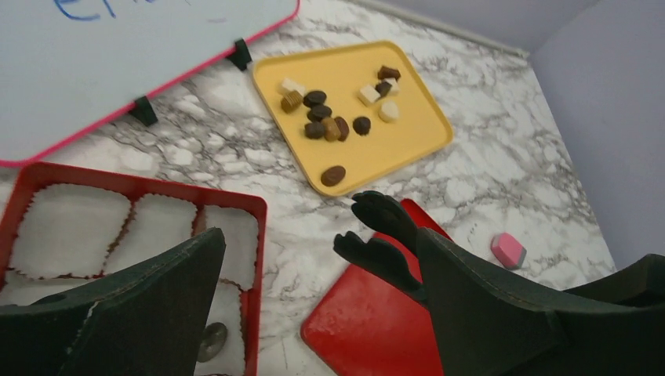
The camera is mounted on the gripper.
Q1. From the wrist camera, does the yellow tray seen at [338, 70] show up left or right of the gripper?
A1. Right.

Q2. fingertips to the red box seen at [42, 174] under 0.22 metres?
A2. No.

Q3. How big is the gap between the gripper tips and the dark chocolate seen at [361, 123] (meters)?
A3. Around 0.373 metres.

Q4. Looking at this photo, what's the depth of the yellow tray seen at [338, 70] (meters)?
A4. Around 0.540 metres.

